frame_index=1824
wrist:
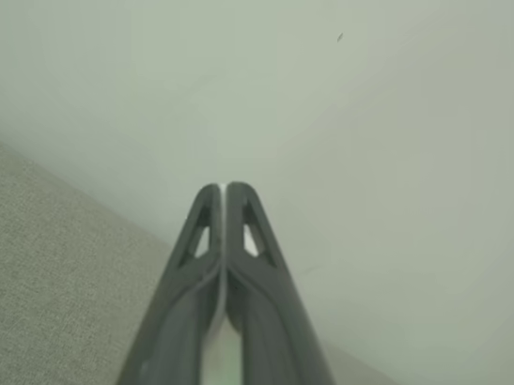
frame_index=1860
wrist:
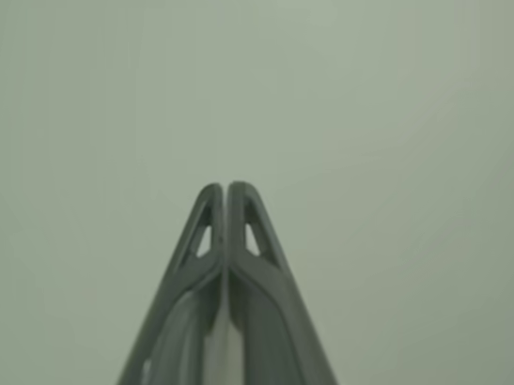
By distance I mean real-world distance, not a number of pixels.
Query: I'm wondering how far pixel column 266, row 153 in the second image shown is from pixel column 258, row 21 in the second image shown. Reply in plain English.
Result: My estimate is 123 mm.
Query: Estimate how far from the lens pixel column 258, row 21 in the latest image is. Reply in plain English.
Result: That's 420 mm.
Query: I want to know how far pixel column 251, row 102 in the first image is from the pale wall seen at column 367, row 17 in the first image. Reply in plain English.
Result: About 155 mm apart.
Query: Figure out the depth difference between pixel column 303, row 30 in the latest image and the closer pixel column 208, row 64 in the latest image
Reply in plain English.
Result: Close to 61 mm.
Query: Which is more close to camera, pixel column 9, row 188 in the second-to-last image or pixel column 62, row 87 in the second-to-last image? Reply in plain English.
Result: Pixel column 9, row 188 in the second-to-last image.
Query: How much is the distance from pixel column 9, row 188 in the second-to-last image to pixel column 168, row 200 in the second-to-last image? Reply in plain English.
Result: Around 225 mm, point to point.
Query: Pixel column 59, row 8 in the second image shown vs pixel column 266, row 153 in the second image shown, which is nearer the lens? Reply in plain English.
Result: I'd say pixel column 59, row 8 in the second image shown.
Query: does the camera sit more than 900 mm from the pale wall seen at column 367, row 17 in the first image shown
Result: No
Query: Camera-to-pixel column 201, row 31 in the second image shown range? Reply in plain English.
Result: Maybe 386 mm.
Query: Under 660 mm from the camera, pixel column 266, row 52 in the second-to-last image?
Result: Yes
